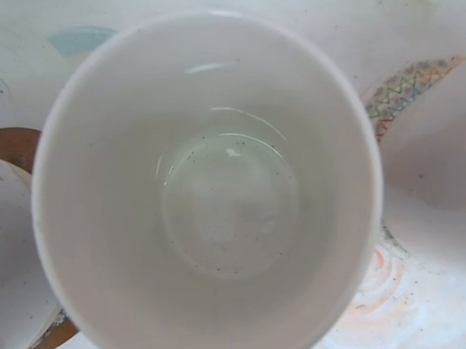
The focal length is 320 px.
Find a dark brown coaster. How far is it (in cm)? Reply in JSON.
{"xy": [11, 144], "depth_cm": 16.6}
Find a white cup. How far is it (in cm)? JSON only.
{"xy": [207, 197], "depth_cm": 16.1}
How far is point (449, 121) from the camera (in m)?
0.10
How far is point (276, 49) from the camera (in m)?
0.09
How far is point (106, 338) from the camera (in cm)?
7.8
